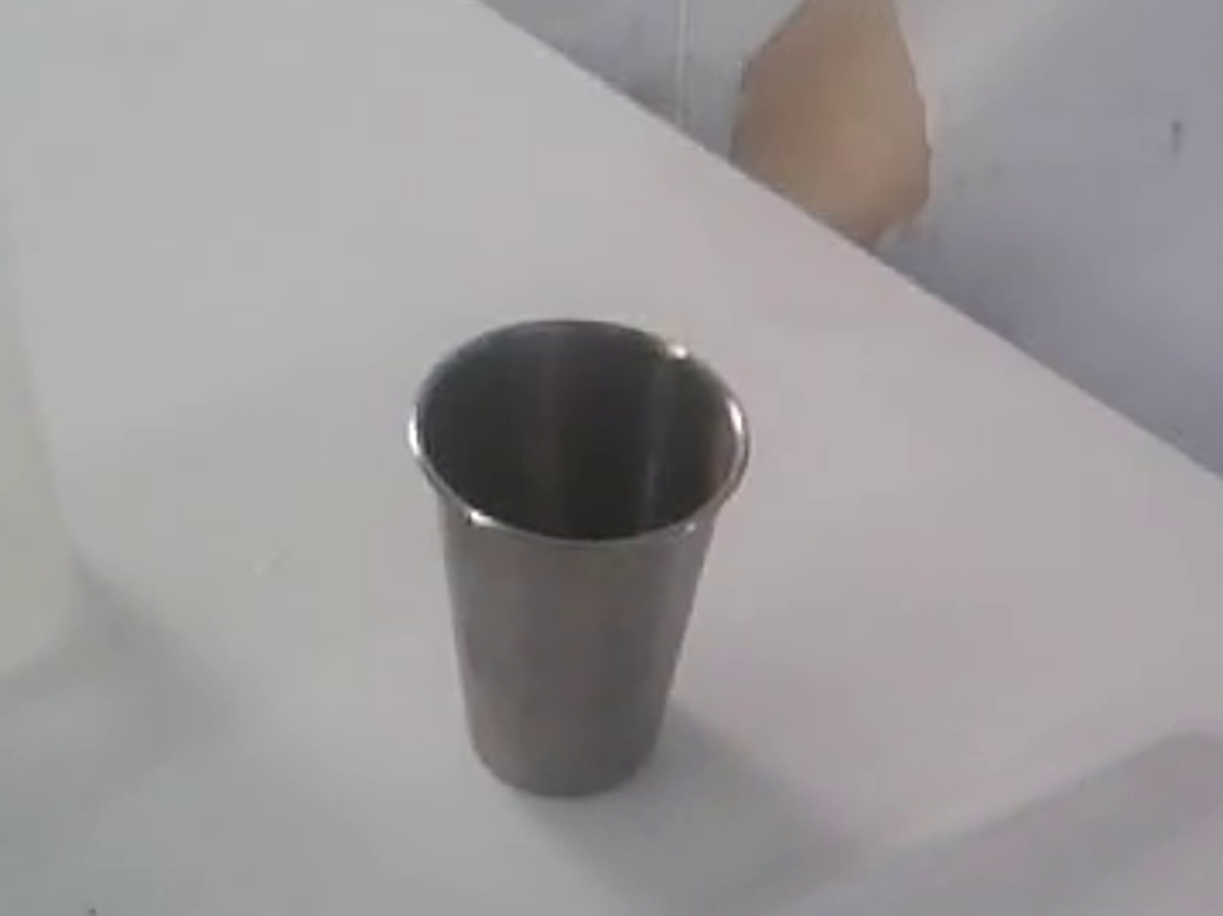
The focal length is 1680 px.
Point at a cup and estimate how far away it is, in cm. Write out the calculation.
Pixel: (582, 446)
Edge pixels: (557, 324), (644, 759)
Span in the image = √((644 − 557)² + (759 − 324)²) = 444 px
Actual span ≈ 13.1 cm
Distance from the camera = focal length × actual span / span in the image = 1680 × 13.1 / 444 = 49.6 cm
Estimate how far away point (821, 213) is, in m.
0.767
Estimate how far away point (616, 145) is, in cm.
76.8
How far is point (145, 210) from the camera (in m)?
0.698
